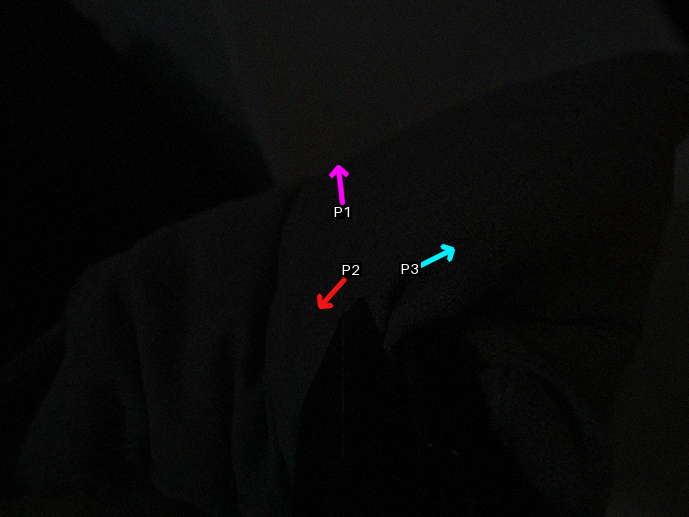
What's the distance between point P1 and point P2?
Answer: 3.3 in
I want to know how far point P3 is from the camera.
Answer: 3.4 in
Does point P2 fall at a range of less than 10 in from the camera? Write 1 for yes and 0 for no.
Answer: 1
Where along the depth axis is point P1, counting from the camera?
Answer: 7.4 in
